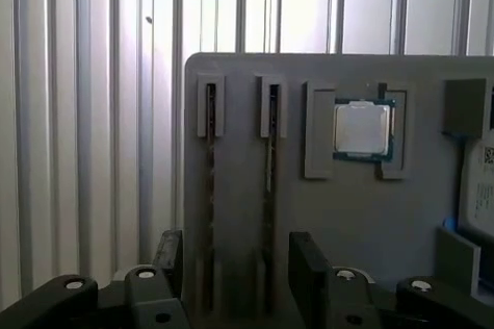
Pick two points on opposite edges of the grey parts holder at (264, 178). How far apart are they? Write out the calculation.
Actual span ≈ 17.0 cm
Opposite edges: (184, 199), (455, 202)
Span in pixels = √((455 - 184)² + (202 - 199)²) = 271 px
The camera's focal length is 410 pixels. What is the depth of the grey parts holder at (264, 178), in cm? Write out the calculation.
Depth = focal length × actual span / span in pixels = 410 × 17.0 / 271 = 25.7 cm
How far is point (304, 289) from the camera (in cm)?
12.4
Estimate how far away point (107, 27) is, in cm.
25.6
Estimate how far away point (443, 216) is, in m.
0.26
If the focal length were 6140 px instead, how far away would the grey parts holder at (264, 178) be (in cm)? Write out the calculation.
Depth = focal length × actual span / span in pixels = 6140 × 17.0 / 271 = 385.2 cm
